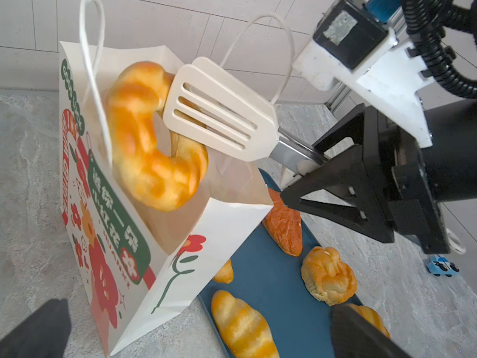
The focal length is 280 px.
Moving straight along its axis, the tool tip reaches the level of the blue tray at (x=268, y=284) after 10 inches.
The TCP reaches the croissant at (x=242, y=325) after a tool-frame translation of 2 inches right, 11 inches down and 7 inches forward.
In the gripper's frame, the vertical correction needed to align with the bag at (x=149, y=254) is 3 inches down.
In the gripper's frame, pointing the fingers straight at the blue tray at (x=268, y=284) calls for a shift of 5 inches right and 12 inches down.
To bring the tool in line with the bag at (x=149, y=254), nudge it left.
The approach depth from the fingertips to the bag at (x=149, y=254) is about 4 inches.
